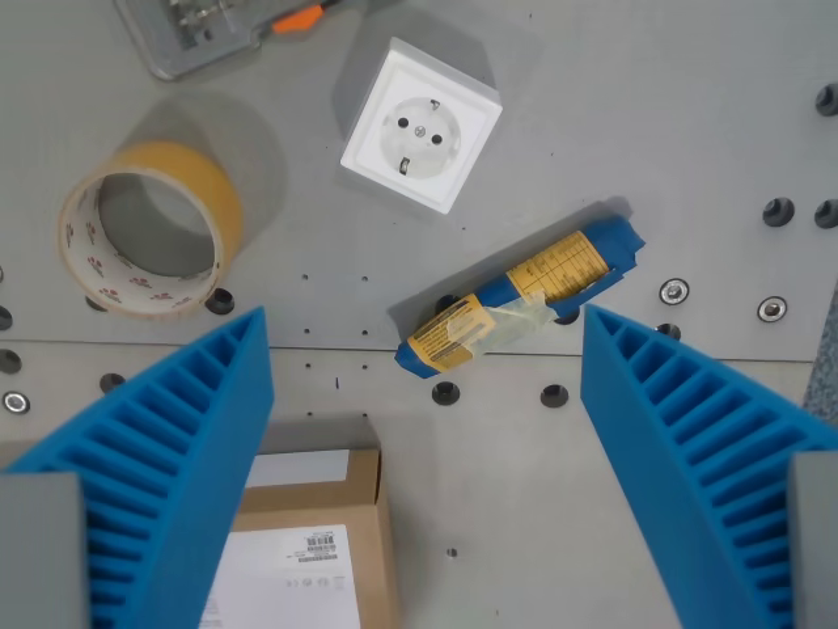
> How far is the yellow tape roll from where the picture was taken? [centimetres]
~43.9cm.
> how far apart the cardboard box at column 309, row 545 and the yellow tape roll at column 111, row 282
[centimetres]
~19.4cm.
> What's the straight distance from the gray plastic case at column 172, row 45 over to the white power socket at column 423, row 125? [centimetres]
~13.2cm.
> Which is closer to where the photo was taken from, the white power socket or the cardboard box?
The white power socket.
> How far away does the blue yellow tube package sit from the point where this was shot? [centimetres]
~44.1cm.
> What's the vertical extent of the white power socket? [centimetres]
~5.0cm.
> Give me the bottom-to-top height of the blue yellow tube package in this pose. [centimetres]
~3.5cm.
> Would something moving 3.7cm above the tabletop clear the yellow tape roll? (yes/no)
No.
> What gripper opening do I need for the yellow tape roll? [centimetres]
~9.7cm.
